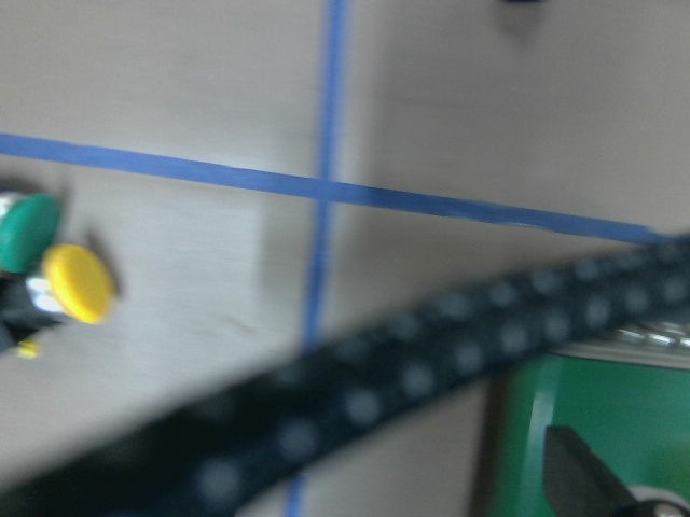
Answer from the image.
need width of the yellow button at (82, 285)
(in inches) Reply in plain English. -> The true width of the yellow button at (82, 285) is 1.6 inches.
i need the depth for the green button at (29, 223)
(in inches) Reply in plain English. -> The distance from the camera to the green button at (29, 223) is 8.9 inches.
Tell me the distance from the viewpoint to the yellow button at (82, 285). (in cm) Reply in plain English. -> The yellow button at (82, 285) appears at a camera distance of 23.1 centimetres.
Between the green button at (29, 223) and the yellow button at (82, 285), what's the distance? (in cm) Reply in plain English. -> Taking depth into account, the green button at (29, 223) and the yellow button at (82, 285) are 3.6 centimetres apart.
